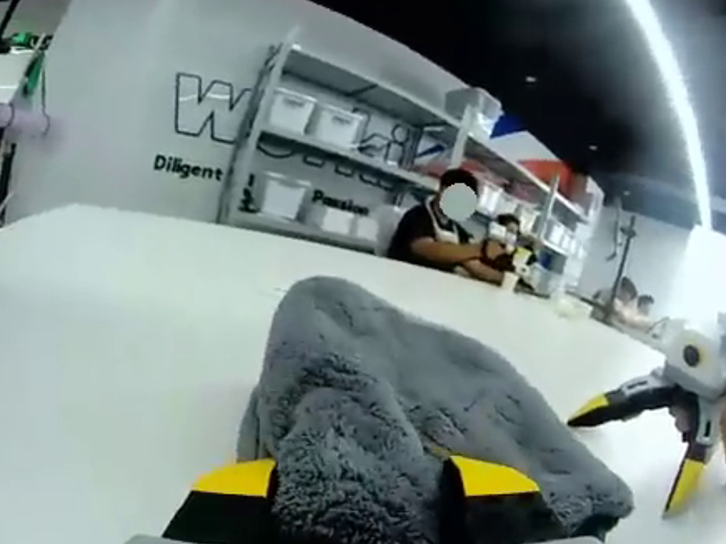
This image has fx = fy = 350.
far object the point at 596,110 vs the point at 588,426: the point at 596,110
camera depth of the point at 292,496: 8.1cm
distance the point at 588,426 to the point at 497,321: 43.3cm
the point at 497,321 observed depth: 70.7cm
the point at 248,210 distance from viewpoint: 220.9cm
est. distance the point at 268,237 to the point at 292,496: 92.8cm
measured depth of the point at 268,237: 96.2cm
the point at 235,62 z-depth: 219.7cm
